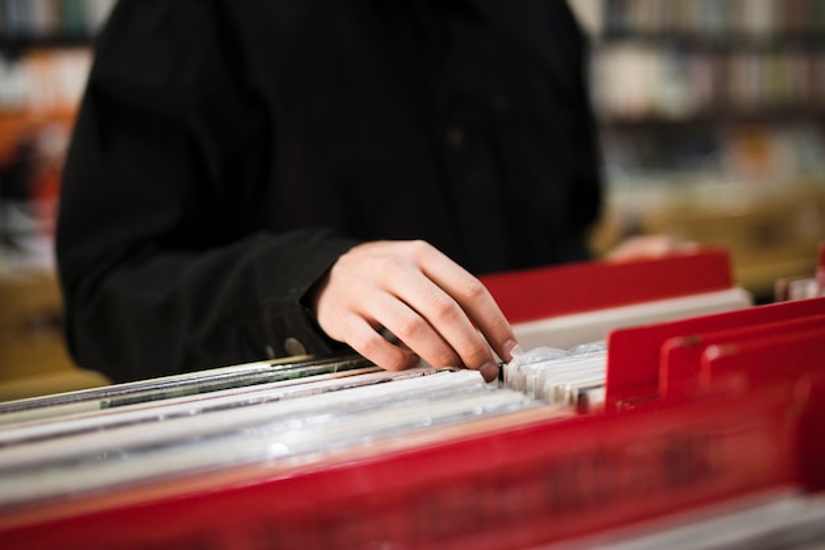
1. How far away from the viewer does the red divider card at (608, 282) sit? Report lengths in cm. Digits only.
115.2
